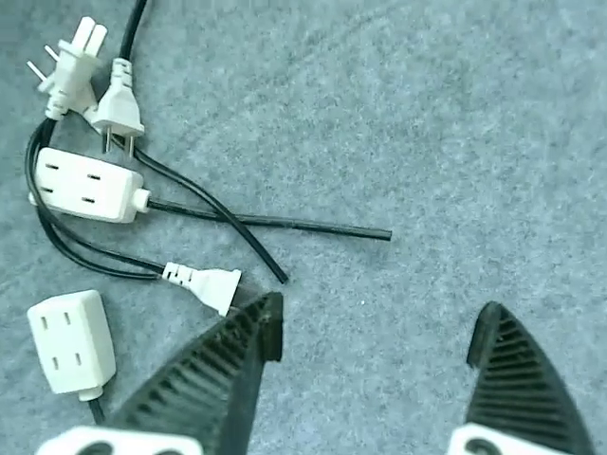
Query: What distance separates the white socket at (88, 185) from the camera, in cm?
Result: 21.5 centimetres
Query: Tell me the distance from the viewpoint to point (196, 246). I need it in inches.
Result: 9.1 inches
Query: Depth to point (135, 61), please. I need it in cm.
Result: 23.5 centimetres
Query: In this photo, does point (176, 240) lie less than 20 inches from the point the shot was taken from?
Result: Yes
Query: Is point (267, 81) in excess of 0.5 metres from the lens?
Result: No
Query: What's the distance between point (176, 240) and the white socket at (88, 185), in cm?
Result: 5.0 centimetres
